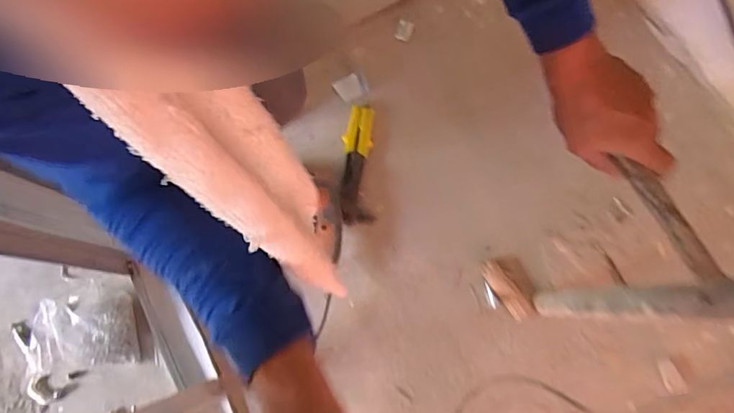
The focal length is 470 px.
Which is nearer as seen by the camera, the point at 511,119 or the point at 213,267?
the point at 213,267

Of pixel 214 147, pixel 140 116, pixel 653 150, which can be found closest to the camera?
pixel 140 116

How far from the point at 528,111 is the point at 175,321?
83.5cm

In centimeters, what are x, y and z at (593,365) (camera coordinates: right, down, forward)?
(41.7, 29.4, 86.9)

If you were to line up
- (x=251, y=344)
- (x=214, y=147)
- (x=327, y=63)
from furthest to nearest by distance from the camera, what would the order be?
(x=327, y=63) > (x=251, y=344) > (x=214, y=147)

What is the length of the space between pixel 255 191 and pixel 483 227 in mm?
716

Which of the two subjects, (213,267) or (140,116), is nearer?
(140,116)

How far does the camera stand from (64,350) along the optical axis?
825 millimetres

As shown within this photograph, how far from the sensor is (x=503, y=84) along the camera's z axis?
3.313 feet

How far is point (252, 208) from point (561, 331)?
76.2 cm

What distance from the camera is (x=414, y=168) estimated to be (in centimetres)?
96.7

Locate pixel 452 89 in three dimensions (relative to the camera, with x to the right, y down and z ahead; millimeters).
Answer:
(182, -248, 1000)

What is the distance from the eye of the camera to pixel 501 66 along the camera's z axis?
1.013 metres

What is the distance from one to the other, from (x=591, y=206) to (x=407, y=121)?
0.406m

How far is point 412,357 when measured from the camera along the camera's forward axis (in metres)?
0.882

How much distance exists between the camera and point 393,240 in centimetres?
93.3

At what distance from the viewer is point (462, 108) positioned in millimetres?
997

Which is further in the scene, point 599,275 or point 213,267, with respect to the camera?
point 599,275

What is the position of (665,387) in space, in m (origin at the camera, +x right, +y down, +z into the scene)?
(0.541, 0.327, 0.853)

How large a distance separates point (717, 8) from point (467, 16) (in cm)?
45.5

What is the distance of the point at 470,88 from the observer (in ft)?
3.288

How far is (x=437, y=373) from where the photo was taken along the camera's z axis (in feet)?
2.849

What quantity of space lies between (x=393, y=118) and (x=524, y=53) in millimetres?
319
